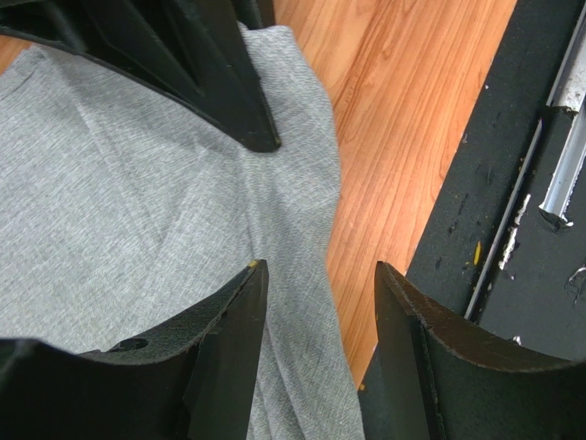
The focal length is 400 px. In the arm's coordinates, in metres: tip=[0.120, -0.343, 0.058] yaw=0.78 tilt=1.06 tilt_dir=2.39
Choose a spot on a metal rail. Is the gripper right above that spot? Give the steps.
Metal rail: at (568, 156)
Spot straight below the gripper: (327, 279)
Gap right in the picture ~ 0.121 m
Gap up in the picture ~ 0.062 m
Picture right, in the arm's axes = (cos(yaw), sin(yaw)) = (cos(0.78), sin(0.78)) = (0.711, 0.703)
Picture up, in the arm's axes = (-sin(yaw), cos(yaw)) = (-0.703, 0.711)
Move = gap right * picture right + gap up * picture up = 0.121 * (0.711, 0.703) + 0.062 * (-0.703, 0.711) = (0.042, 0.129) m
Goal = tip + move = (0.120, -0.343) + (0.042, 0.129) = (0.162, -0.214) m
Distance to move = sqrt(0.042**2 + 0.129**2) = 0.136 m
Lined up (within 0.02 m)? 0.136 >= 0.02, so no
